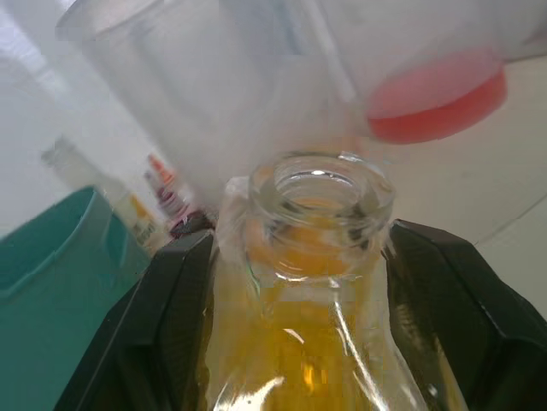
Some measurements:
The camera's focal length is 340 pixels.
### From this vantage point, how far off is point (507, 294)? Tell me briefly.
Roughly 6.3cm.

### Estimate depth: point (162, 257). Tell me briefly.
7.4cm from the camera.

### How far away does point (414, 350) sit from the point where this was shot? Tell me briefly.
Depth: 7.6cm.

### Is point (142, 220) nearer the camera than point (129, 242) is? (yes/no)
no

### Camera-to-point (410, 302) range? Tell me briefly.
The depth is 7.9cm.

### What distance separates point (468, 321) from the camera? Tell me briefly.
Roughly 6.2cm from the viewpoint.

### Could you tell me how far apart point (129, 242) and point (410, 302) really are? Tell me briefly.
Roughly 30.7cm in a straight line.

